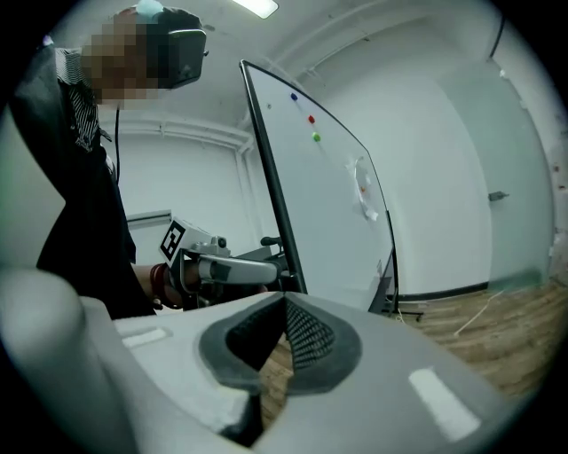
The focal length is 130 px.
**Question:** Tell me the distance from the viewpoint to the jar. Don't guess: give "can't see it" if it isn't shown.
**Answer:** can't see it

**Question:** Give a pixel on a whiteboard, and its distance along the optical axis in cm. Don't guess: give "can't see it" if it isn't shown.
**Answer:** [330, 208], 25.1 centimetres

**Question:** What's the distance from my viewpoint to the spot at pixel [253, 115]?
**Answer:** 16.6 centimetres

